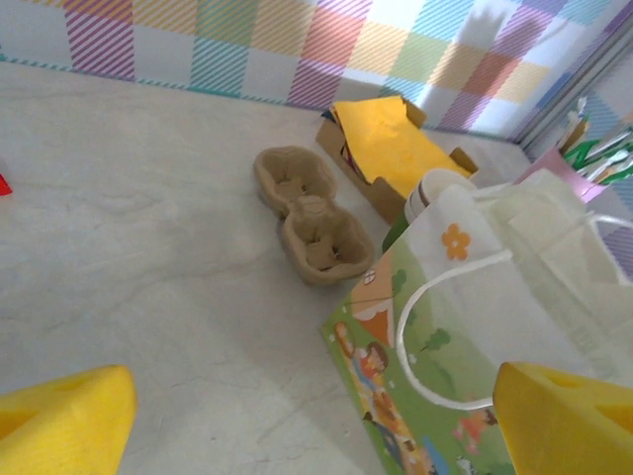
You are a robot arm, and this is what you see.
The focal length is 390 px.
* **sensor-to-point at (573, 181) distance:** 58.0 cm
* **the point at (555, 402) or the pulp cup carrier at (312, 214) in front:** the point at (555, 402)
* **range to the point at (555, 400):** 7.2 cm
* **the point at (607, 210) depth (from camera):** 77.9 cm
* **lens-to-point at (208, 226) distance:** 49.8 cm
